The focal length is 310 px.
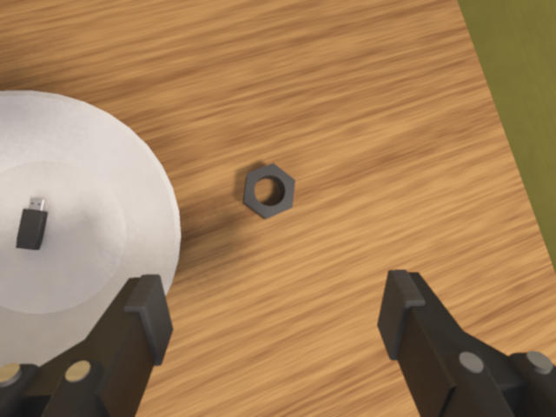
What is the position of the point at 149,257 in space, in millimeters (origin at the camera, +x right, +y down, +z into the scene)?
(-79, 30, 190)

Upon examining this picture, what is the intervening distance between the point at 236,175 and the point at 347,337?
0.140m

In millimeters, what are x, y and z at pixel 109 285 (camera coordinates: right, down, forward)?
(-106, 48, 194)

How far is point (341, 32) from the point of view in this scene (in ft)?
0.772

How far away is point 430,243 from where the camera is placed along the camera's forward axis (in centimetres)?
23.7

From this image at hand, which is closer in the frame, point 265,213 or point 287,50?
point 265,213

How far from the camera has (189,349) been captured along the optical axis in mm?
204

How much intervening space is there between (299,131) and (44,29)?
0.587ft

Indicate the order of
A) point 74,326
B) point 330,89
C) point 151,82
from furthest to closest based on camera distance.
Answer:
point 330,89 > point 151,82 > point 74,326

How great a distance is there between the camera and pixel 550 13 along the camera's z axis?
0.454 metres

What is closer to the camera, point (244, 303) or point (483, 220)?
point (244, 303)

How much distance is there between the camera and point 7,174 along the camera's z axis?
7.43 inches

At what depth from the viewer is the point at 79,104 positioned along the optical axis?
0.589ft

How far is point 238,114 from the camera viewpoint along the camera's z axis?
21.9 cm

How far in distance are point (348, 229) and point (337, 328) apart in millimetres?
71

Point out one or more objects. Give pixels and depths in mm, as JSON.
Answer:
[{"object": "nut", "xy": [281, 182], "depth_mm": 207}, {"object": "plate", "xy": [85, 222], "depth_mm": 194}, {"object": "plug", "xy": [32, 225], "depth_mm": 184}]

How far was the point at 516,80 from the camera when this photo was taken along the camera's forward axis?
0.531 meters

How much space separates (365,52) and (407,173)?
3.86 inches
